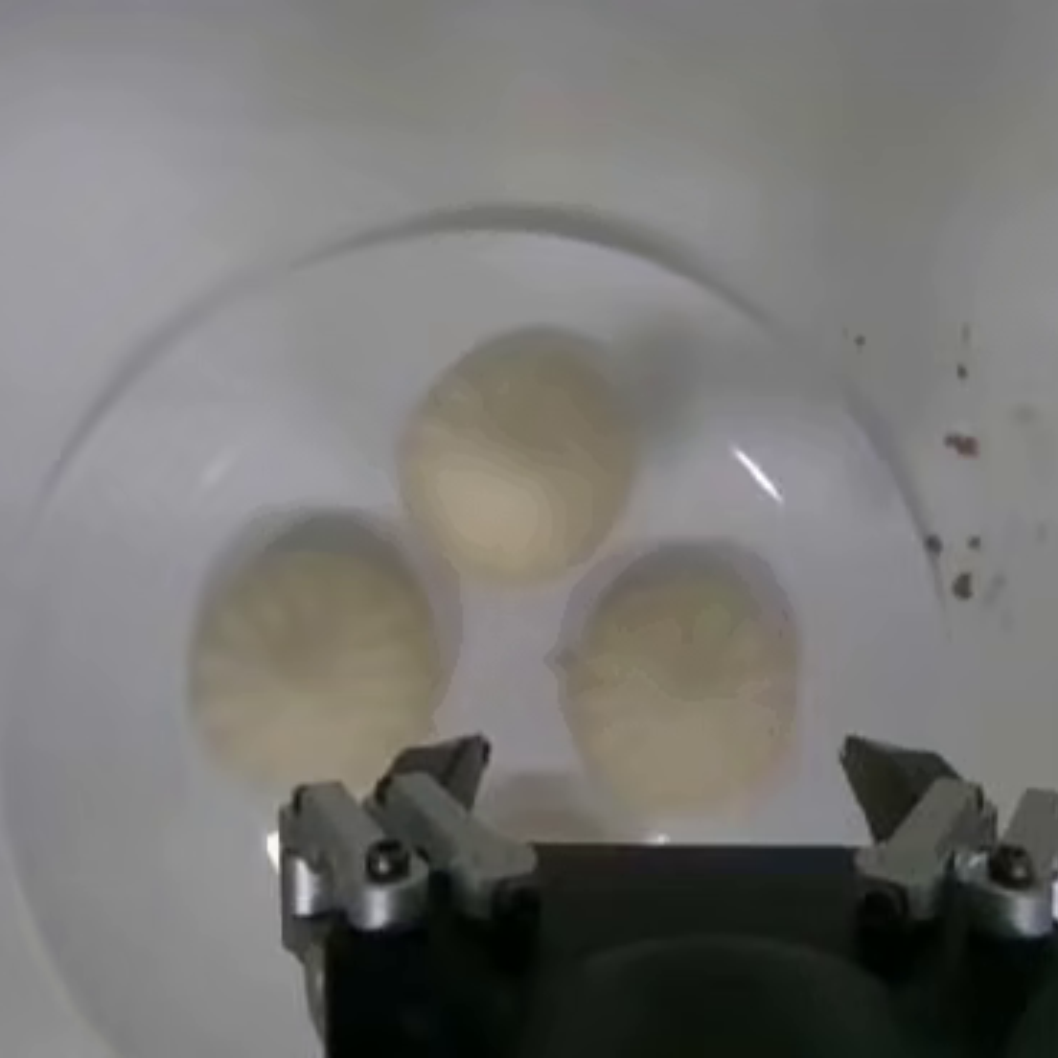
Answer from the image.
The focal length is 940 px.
> Planning a pinch grasp: is the baozi narrower than the 5cm finger gap?
Nope
> What is the depth value of the baozi (cm)? Number only.
33.5
